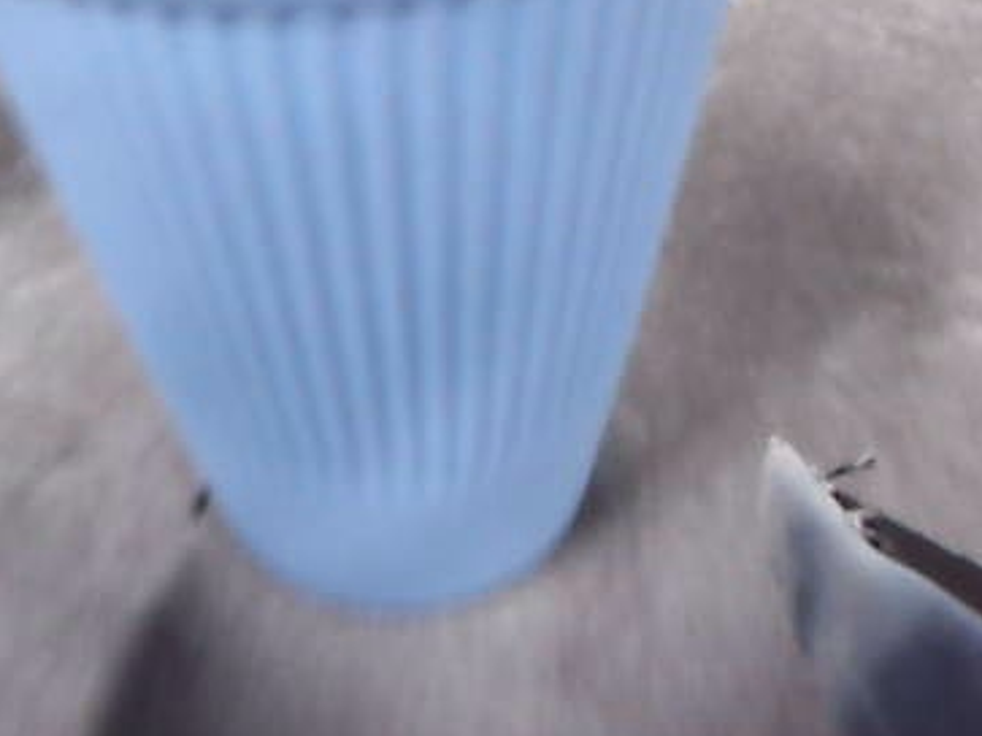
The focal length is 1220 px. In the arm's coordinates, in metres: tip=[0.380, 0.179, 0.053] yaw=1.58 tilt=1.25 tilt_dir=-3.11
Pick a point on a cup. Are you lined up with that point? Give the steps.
Cup: pixel (355, 133)
Where the gripper would land if lowered straight down: (358, 499)
Error right in the image ≈ 0.002 m
Error up in the image ≈ -0.009 m, after correcting for the viewing angle (in raw pixels, the point is above the landing spot)
Image right, in the arm's axes = (cos(yaw), sin(yaw)) = (cos(1.58), sin(1.58)) = (-0.009, 1.000)
Image up, in the arm's axes = (-sin(yaw), cos(yaw)) = (-1.000, -0.009)
Move = error right × image right + error up × image up = 0.002 × (-0.009, 1.000) + (-0.009) × (-1.000, -0.009) = (0.009, 0.002) m
Goal = tip + move = (0.380, 0.179) + (0.009, 0.002) = (0.389, 0.181) m
Length of the move = √(0.009² + 0.002²) = 0.009 m
Lined up (within 0.02 m)? 0.009 < 0.02, so yes
